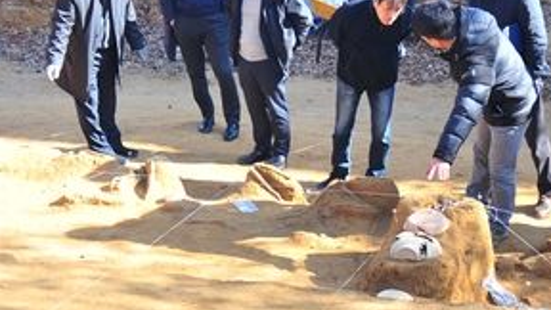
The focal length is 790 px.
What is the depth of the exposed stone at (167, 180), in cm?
496.1
